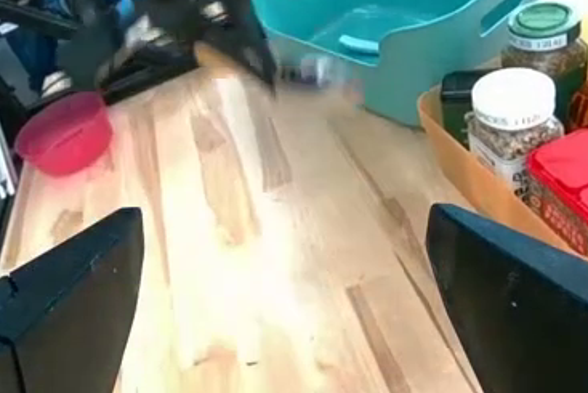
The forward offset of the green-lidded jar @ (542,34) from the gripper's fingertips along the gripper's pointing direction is 25.0 centimetres.
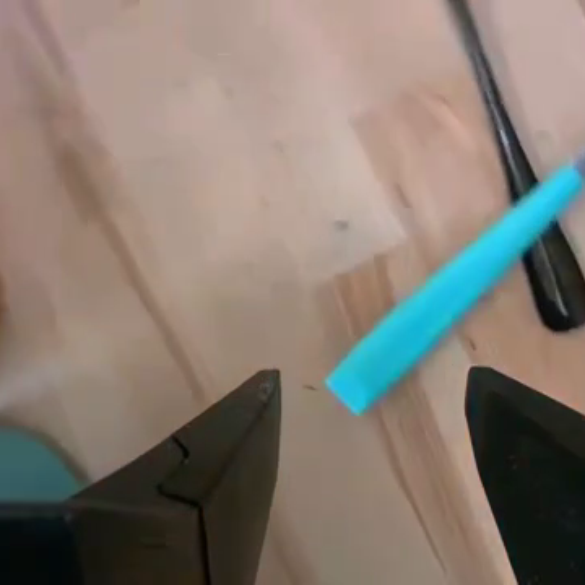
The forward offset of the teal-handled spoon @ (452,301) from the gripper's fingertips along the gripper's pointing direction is 7.3 centimetres.
